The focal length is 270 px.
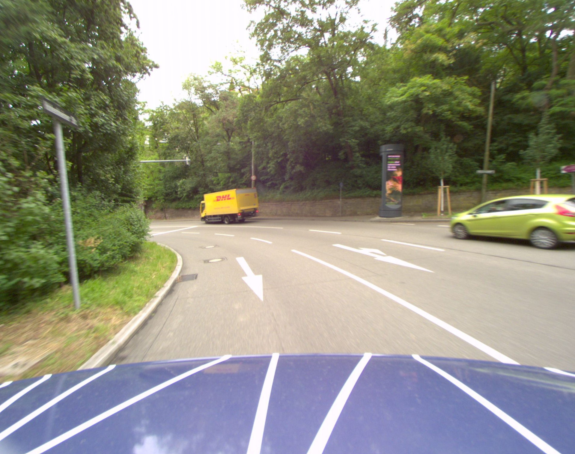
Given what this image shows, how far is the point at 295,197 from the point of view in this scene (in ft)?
95.7

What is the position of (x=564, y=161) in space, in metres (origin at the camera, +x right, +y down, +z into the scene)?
(19.23, -4.62, 19.72)

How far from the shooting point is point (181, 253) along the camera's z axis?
1290 cm

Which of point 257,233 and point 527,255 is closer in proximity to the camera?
point 527,255

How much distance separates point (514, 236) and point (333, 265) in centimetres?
531

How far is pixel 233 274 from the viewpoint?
777 centimetres

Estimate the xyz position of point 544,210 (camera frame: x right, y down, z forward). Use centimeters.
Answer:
(691, -47, 765)

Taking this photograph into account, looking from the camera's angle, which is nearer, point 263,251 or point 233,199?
point 263,251

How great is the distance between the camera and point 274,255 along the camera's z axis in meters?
10.1

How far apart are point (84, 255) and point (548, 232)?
10803 millimetres

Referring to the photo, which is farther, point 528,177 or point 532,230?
point 528,177

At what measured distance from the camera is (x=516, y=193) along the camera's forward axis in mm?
18702

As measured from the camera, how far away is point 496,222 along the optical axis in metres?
8.66

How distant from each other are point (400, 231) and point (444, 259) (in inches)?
256

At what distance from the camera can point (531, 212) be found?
26.3ft

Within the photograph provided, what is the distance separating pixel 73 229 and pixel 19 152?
6.06 feet

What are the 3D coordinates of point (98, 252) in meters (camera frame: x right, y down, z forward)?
(-4.04, 0.53, 5.67)

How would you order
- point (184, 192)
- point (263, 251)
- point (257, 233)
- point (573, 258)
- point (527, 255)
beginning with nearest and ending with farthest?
point (573, 258) → point (527, 255) → point (263, 251) → point (257, 233) → point (184, 192)

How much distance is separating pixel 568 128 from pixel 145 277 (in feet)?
87.0

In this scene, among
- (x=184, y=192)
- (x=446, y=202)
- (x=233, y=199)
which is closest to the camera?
(x=446, y=202)

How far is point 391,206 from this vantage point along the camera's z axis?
59.1ft

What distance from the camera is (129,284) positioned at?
610 cm

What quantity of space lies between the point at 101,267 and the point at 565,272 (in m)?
9.44
